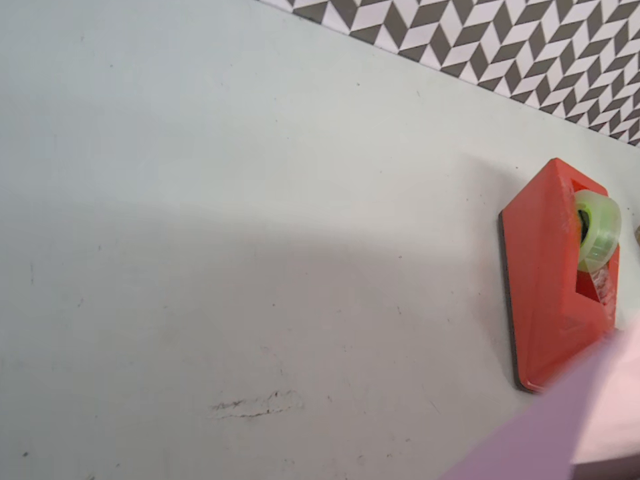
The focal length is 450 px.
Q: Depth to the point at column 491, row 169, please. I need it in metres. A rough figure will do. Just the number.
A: 0.43
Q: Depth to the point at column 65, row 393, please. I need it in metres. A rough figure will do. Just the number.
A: 0.20
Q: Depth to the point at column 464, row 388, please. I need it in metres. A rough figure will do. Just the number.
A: 0.26
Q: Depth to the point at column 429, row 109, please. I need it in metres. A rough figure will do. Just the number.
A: 0.44
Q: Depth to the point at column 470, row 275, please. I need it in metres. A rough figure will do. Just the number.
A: 0.32
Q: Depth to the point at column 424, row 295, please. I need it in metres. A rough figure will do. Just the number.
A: 0.29
